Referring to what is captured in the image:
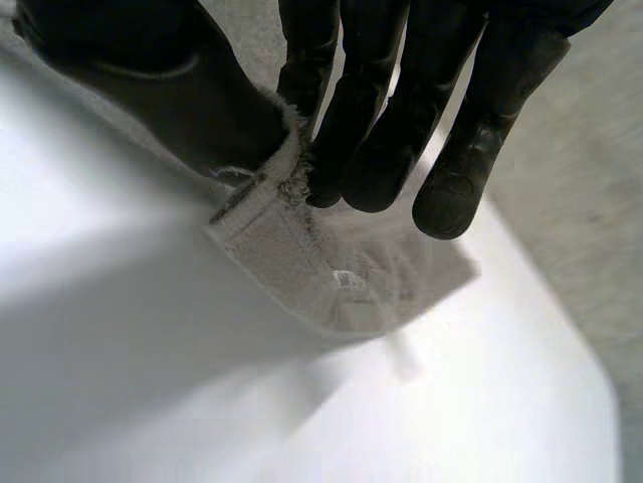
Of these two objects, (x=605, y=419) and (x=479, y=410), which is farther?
(x=605, y=419)

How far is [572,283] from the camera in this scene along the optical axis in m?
0.597

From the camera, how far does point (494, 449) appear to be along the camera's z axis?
0.355 meters

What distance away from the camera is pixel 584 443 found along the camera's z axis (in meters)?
0.454

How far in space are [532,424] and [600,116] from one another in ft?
1.342

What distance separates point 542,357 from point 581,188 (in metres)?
0.250

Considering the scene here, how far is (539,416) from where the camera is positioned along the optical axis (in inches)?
16.67

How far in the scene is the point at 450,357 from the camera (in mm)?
385

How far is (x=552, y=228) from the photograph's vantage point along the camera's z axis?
23.39 inches

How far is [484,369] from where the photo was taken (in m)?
0.408

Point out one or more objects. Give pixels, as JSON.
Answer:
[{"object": "small pale label", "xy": [347, 281]}, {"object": "towel", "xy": [322, 273]}, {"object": "desk", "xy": [202, 404]}]

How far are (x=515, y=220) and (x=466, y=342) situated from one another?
29.5cm

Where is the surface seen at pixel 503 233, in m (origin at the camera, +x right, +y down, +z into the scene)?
(0.287, -0.007, 0.609)

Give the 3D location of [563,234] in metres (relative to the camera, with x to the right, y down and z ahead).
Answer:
(0.367, -0.005, 0.589)

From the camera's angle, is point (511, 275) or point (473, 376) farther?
point (511, 275)

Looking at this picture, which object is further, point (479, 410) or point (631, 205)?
point (631, 205)

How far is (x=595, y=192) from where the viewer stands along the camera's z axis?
0.552 meters

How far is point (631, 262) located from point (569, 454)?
0.289m
